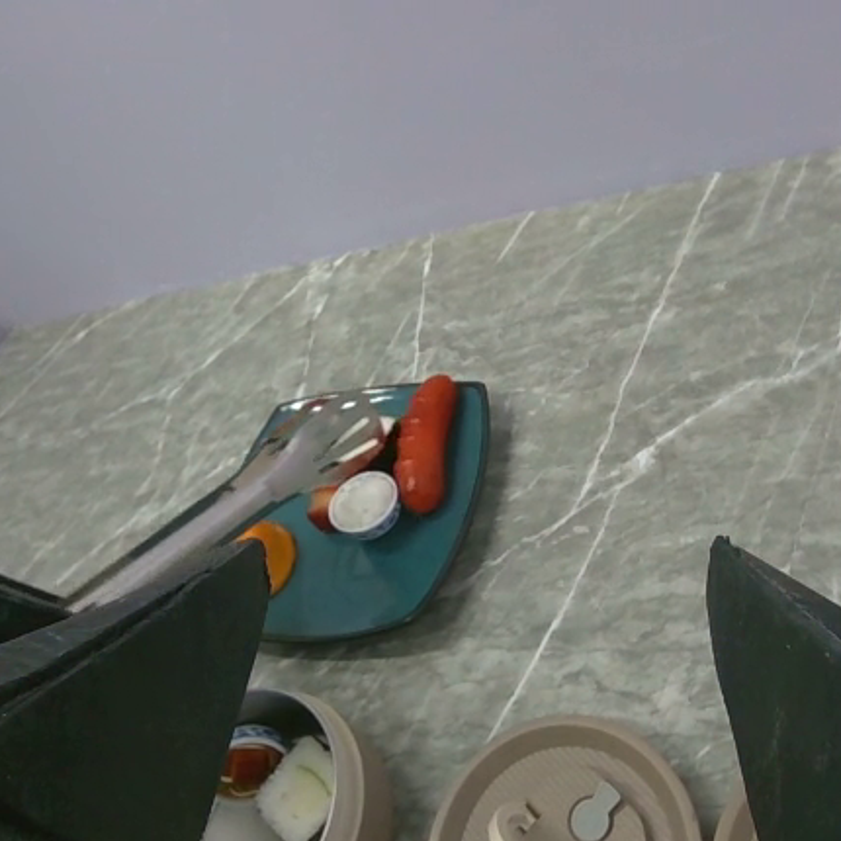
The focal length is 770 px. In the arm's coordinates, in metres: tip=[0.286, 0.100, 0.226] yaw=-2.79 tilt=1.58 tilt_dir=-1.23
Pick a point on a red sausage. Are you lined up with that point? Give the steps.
Red sausage: pixel (427, 421)
Going straight down, the gripper lands at: (689, 834)
Offset right in the image ≈ -0.119 m
Offset up in the image ≈ 0.237 m
Image right, in the arm's axes = (cos(yaw), sin(yaw)) = (cos(-2.79), sin(-2.79)) = (-0.939, -0.344)
Image up, in the arm's axes = (-sin(yaw), cos(yaw)) = (0.344, -0.939)
Move = offset right * image right + offset up * image up = -0.119 * (-0.939, -0.344) + 0.237 * (0.344, -0.939) = (0.193, -0.182) m
Target = tip + move = (0.286, 0.100) + (0.193, -0.182) = (0.479, -0.082) m
Distance to move = sqrt(0.193^2 + (-0.182)^2) = 0.265 m
Lined up (within 0.02 m)? 0.265 >= 0.02, so no
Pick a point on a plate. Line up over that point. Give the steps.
Plate: pixel (353, 587)
Going straight down, the gripper lands at: (689, 834)
Offset right in the image ≈ -0.171 m
Offset up in the image ≈ 0.148 m
Image right, in the arm's axes = (cos(yaw), sin(yaw)) = (cos(-2.79), sin(-2.79)) = (-0.939, -0.344)
Image up, in the arm's axes = (-sin(yaw), cos(yaw)) = (0.344, -0.939)
Move = offset right * image right + offset up * image up = -0.171 * (-0.939, -0.344) + 0.148 * (0.344, -0.939) = (0.211, -0.080) m
Target = tip + move = (0.286, 0.100) + (0.211, -0.080) = (0.497, 0.020) m
Distance to move = sqrt(0.211^2 + (-0.080)^2) = 0.226 m
Lined up to begin with (within 0.02 m)? 0.226 >= 0.02, so no
